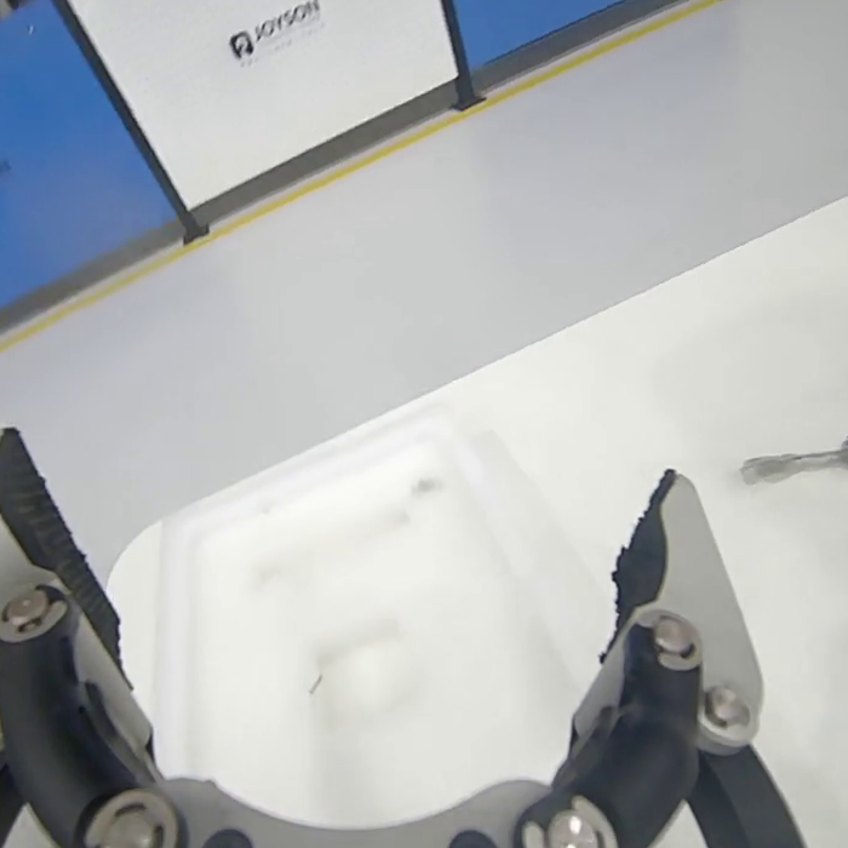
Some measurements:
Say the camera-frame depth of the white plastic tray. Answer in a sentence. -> By my estimate, the white plastic tray is 29.0 centimetres from the camera.
